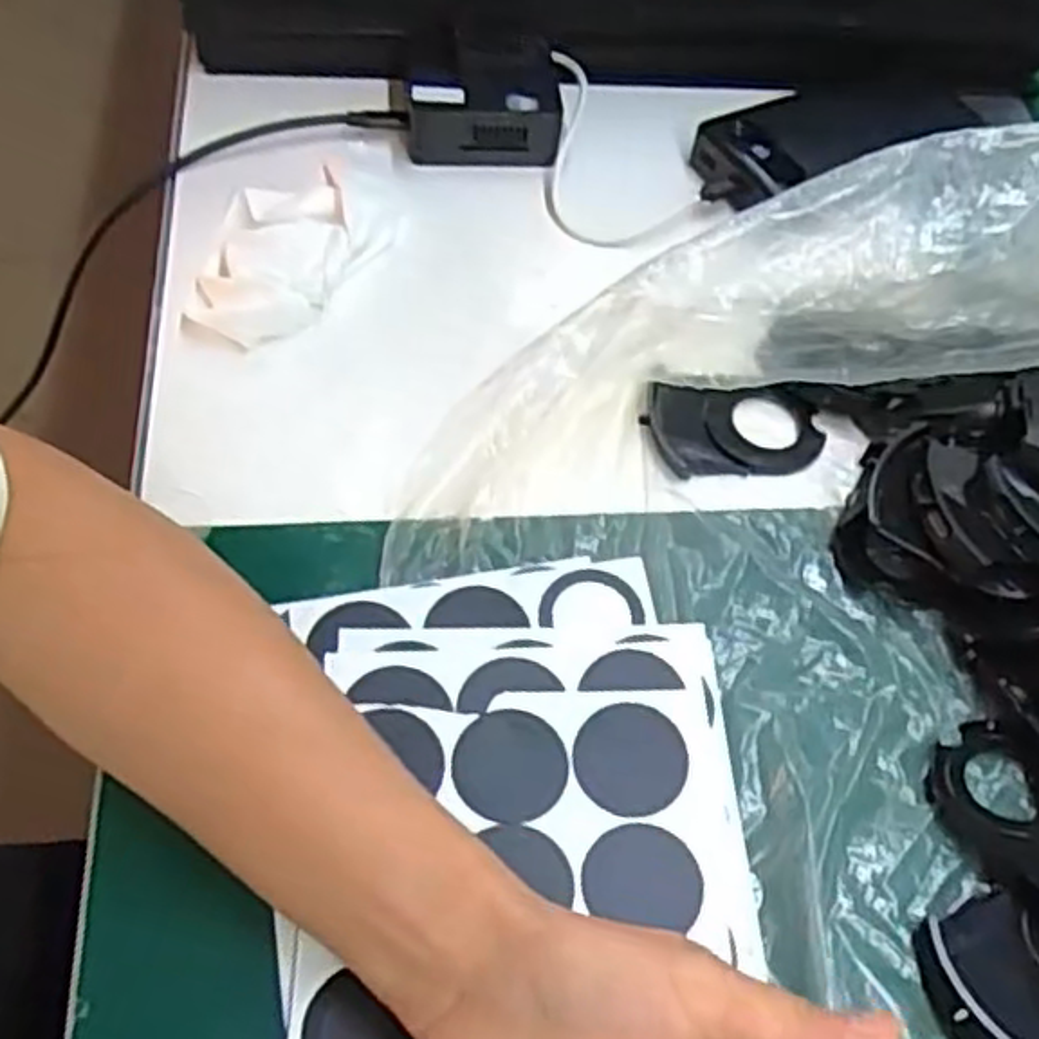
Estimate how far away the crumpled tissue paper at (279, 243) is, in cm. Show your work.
Endpoints: (368, 169), (209, 332)
True span: about 10.6 cm
Span in pixels = sqrt((368 - 209)^2 + (332 - 169)^2) = 228 px
Focal length: about 1070 px
Depth = focal length * true span / span in pixels = 1070 * 10.6 / 228 = 49.7 cm
